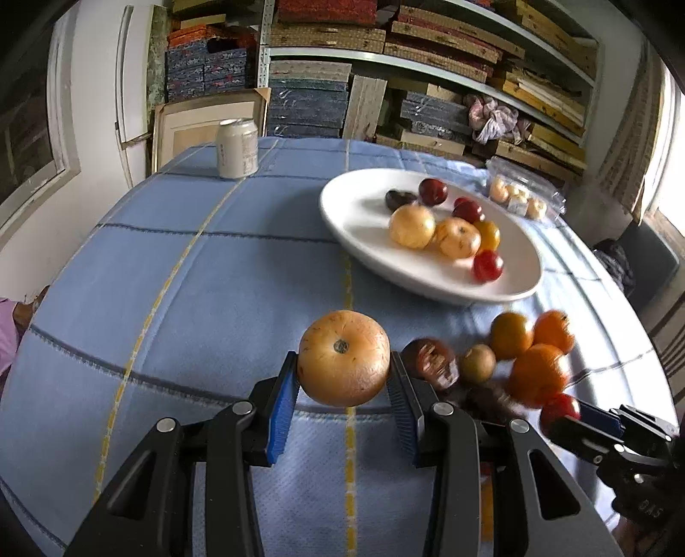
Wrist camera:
1. Seen by the camera, which item is not farther right, the tan round fruit at (343, 360) or the can at (236, 136)?
the can
2. If we keep only the pixel columns to the left of the can at (236, 136)'s center, is the tan round fruit at (343, 360)'s center kept?
no
